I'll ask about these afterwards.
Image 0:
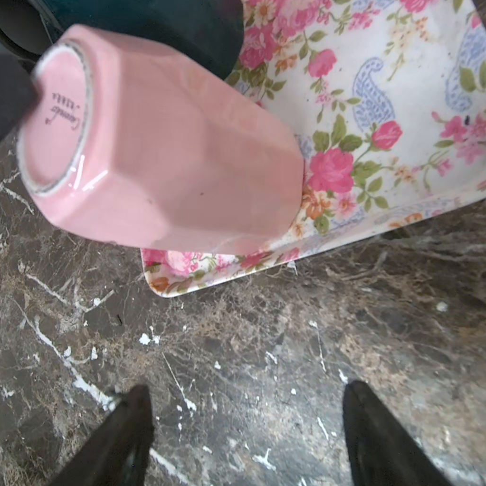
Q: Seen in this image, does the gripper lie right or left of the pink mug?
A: Right.
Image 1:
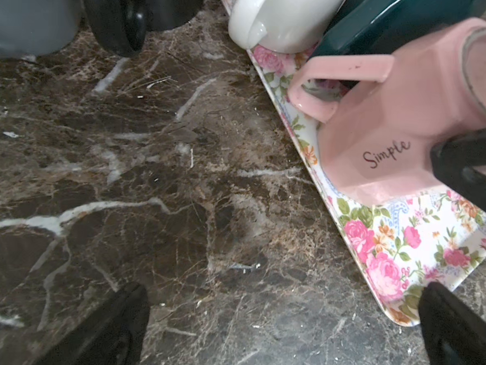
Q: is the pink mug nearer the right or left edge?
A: Right.
